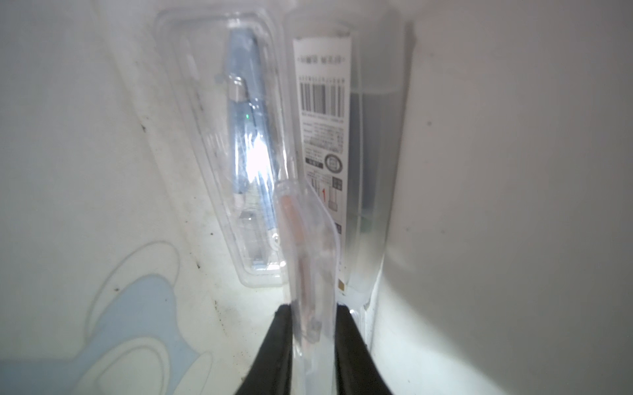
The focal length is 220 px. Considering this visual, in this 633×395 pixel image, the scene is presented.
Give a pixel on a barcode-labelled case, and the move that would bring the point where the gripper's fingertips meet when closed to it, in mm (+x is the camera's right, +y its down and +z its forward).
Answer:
(323, 119), offset (3, -77, -11)

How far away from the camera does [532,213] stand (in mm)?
60

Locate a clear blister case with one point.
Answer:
(246, 154)

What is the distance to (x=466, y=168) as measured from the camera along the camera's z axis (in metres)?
0.07

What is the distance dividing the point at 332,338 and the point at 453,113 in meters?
0.09

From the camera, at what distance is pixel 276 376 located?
61 mm

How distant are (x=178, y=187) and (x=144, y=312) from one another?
6.3 centimetres

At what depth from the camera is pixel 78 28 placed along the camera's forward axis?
3.00 inches

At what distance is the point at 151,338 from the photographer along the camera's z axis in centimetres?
12.0

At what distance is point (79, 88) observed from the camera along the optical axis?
0.259ft

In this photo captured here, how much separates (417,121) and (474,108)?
0.02 meters

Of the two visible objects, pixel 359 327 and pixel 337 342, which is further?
pixel 359 327

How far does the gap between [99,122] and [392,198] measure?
122mm

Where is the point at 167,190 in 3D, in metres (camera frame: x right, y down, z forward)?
(-0.077, -0.002, 0.116)

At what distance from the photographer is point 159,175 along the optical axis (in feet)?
0.36

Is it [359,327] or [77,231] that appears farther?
[359,327]

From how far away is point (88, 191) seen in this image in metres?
0.09

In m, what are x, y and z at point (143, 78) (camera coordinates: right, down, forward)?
(-0.070, -0.045, 0.092)

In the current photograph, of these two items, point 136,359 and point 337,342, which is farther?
point 136,359
